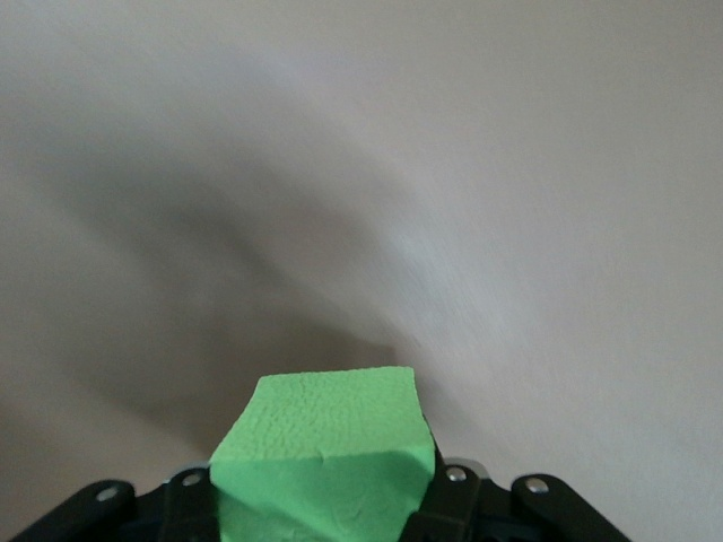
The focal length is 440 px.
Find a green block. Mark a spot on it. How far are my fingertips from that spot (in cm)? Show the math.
Where the fingertips would meet: pixel (335, 431), depth ≈ 16.4 cm
Green block: pixel (324, 460), depth ≈ 10.9 cm
Ahead = object depth - fingertip depth = 10.9 - 16.4 = -5.5 cm
Right of the fingertips ≈ 0.1 cm
Down from the fingertips ≈ -1.3 cm
Distance = √(ahead² + right² + down²) = √((-5.5)² + 0.1² + (-1.3)²) = 5.7 cm
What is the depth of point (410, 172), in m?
0.179
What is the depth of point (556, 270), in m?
0.187
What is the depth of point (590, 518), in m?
0.094
